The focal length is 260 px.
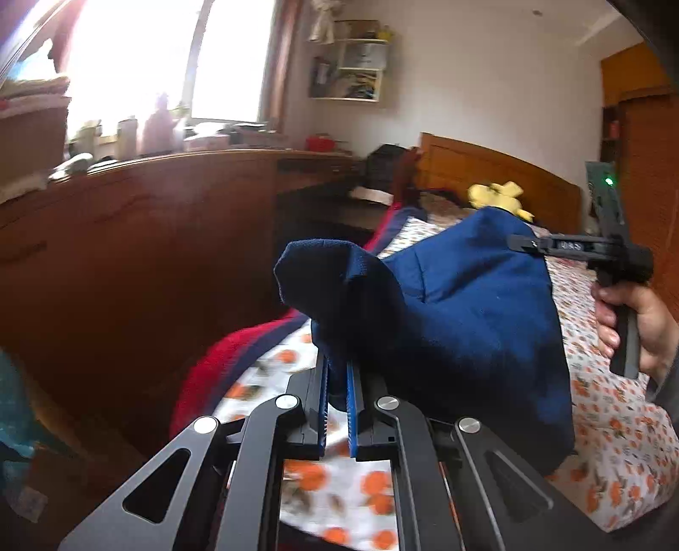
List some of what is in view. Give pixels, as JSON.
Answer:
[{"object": "large navy blue garment", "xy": [468, 322]}]

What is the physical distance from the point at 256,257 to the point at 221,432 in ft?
3.241

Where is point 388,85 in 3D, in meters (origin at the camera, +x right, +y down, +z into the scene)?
(0.406, -1.567, 1.713)

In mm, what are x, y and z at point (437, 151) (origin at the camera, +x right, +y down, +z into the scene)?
(754, -963, 1755)

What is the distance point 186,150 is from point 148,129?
0.184m

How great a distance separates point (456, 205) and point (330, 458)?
1716 mm

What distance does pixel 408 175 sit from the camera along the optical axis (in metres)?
1.260

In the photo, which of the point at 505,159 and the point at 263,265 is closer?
the point at 263,265

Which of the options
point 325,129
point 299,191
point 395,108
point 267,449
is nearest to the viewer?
point 267,449

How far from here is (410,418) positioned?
6.9 cm

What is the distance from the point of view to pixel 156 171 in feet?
1.591

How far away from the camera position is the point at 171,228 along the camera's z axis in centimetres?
58.8

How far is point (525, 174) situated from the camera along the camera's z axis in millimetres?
1557

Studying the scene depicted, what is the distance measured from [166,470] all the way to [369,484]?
0.206 metres

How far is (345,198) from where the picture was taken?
66.94 inches

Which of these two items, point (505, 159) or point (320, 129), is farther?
point (320, 129)

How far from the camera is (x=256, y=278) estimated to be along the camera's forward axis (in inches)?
40.78

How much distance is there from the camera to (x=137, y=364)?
0.529 meters
